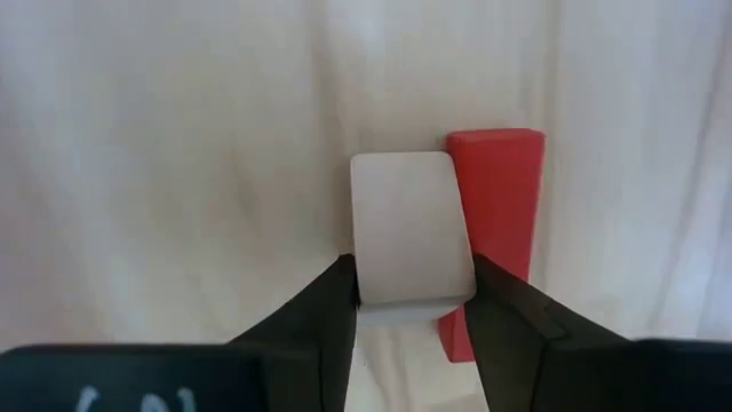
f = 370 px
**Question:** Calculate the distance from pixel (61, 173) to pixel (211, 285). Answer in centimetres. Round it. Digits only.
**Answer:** 5

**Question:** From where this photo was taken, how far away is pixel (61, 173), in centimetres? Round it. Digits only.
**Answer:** 9

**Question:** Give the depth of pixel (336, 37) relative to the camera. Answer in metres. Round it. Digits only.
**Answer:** 0.09

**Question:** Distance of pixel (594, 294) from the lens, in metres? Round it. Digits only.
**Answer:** 0.14

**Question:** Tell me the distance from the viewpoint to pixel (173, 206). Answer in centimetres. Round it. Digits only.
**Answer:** 10

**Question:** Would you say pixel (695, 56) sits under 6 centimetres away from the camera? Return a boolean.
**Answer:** False

